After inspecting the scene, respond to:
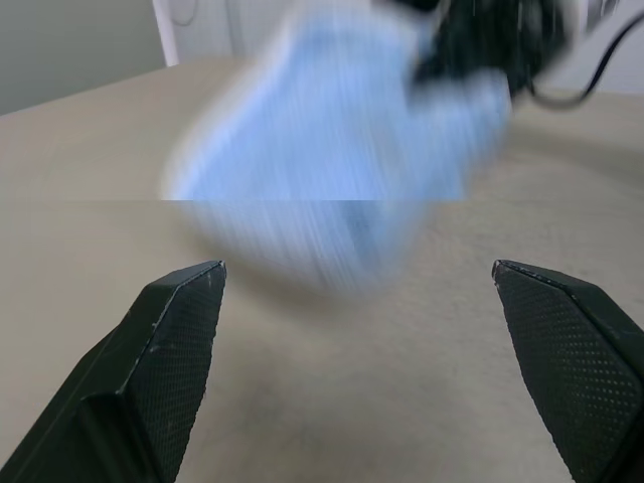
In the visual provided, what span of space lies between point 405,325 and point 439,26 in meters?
0.155

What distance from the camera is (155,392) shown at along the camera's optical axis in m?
0.064

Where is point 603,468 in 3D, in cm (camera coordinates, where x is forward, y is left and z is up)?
(6.3, -4.5, -3.6)

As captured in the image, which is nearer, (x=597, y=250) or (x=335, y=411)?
(x=335, y=411)

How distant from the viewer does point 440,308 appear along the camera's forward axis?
213 mm

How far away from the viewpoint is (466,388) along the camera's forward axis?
0.170 m

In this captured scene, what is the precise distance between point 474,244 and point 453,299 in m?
0.059

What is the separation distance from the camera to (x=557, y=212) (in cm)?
29.0

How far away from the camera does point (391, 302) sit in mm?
217

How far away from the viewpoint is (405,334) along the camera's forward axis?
0.655 feet

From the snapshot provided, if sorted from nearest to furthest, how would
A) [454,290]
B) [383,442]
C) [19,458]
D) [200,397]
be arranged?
[19,458]
[200,397]
[383,442]
[454,290]

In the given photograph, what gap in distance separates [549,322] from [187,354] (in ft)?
0.235

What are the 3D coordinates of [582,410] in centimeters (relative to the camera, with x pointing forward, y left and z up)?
(6.8, -4.5, -2.9)

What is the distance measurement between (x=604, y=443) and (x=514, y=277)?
0.131ft

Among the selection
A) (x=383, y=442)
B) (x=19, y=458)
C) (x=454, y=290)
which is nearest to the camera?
(x=19, y=458)

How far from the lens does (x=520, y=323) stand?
91 mm

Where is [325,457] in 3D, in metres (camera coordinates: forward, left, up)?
(0.146, -0.001, -0.080)

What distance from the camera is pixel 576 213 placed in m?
0.287

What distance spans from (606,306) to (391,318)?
0.464ft

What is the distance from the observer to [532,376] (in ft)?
0.278

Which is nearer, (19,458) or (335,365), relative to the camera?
(19,458)

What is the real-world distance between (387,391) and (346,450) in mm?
33

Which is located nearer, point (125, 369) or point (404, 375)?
point (125, 369)
